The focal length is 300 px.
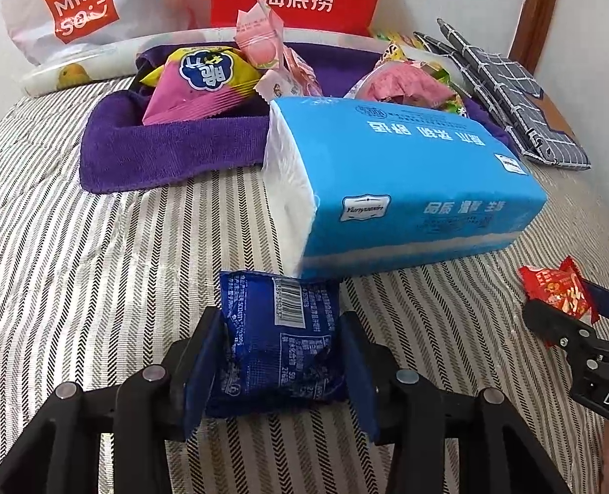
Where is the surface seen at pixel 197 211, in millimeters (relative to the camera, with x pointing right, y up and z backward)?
(-60, 20, -163)

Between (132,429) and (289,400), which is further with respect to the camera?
(289,400)

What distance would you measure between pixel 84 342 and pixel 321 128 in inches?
5.58

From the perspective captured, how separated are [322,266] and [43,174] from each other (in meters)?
0.22

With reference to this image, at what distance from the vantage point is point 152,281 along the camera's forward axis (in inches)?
5.13

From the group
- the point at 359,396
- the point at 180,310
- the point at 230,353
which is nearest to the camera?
the point at 359,396

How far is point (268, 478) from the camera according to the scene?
87mm

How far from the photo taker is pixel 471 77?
0.37m

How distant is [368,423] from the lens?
0.228ft

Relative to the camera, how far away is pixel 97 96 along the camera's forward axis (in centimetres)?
24.7

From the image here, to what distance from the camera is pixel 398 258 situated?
14.3cm

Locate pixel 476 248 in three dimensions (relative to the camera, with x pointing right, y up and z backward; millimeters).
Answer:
(106, -2, -165)

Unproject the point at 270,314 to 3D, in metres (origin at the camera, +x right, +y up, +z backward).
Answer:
(-0.013, -0.026, -0.113)

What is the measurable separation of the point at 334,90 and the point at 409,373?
0.955 ft

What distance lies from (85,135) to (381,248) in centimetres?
19.0

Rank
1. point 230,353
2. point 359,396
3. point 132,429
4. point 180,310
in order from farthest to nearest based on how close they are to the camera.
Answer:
point 180,310 > point 230,353 > point 359,396 > point 132,429

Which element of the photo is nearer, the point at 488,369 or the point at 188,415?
the point at 188,415

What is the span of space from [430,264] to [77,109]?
1.161 ft

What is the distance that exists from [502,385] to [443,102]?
21.7cm

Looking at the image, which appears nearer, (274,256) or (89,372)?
(89,372)

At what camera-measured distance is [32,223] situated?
0.13 meters

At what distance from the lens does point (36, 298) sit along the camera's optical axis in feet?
0.36

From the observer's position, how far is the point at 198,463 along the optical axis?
0.09 m
